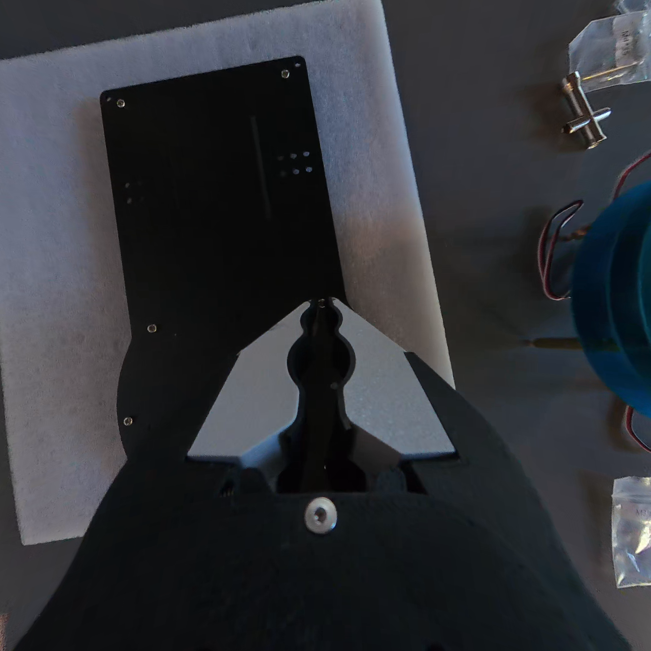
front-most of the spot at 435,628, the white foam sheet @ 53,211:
The spot at 435,628.
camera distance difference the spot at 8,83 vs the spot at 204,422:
10.9 cm.
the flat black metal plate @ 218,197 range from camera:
16.8 cm.
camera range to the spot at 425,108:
17.9 cm.
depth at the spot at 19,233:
17.7 cm.
